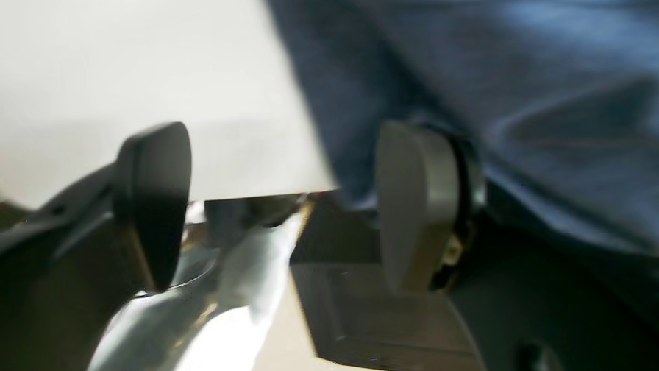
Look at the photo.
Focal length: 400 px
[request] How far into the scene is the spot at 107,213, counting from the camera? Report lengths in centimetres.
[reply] About 7.5 cm from the camera.
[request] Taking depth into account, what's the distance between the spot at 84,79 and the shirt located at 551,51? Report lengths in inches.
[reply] Around 8.4 in.
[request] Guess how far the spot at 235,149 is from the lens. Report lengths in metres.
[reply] Close to 0.192 m.
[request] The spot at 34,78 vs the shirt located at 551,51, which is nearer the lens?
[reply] The shirt located at 551,51 is in front.
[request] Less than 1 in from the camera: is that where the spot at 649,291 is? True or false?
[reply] False.
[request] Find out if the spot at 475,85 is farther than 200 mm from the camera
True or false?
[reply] False.
